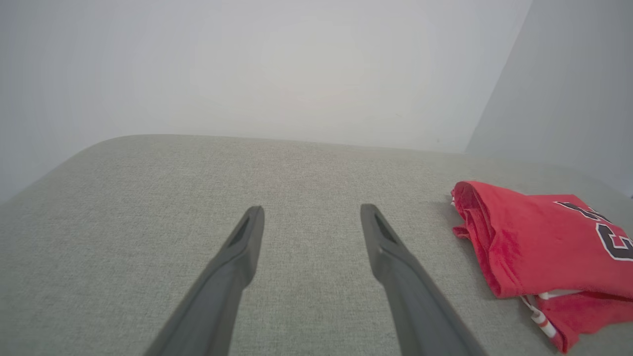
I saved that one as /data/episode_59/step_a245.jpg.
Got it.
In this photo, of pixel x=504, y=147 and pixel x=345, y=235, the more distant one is pixel x=504, y=147.
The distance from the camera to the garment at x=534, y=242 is 0.236 meters.
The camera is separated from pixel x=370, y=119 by 0.693 meters.
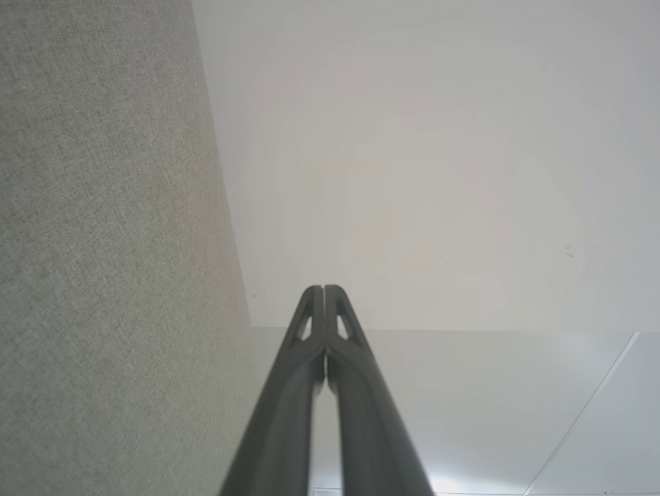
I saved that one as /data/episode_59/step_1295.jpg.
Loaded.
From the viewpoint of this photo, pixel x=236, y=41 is 0.530 meters away.
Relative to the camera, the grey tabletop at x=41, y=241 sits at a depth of 0.149 meters.
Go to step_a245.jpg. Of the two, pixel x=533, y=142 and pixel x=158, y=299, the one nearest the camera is pixel x=158, y=299.
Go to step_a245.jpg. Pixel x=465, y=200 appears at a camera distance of 0.286 meters.
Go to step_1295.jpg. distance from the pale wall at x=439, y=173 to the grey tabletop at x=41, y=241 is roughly 0.536 meters
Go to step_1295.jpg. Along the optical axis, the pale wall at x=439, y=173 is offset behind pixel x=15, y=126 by 0.429 meters.
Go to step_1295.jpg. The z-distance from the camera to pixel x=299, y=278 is 0.732 meters.
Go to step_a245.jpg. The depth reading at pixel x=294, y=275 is 0.224 meters.
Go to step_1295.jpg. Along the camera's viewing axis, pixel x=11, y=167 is 0.135 meters out.
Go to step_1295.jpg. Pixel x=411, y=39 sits 0.491 meters from the camera.
